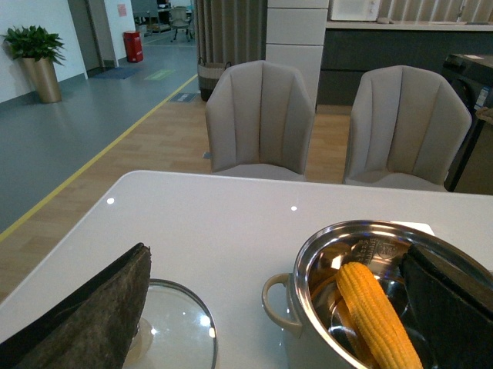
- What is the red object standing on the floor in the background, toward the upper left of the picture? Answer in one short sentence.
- It looks like a red box or bin standing near the wall.
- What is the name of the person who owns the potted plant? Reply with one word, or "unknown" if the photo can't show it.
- Unknown
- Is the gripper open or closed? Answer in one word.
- Open
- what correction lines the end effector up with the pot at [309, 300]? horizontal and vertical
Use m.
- right by 0.059 metres, down by 0.198 metres
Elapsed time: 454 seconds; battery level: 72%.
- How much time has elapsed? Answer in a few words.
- 454 seconds
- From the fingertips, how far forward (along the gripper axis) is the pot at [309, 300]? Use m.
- 0.148 metres
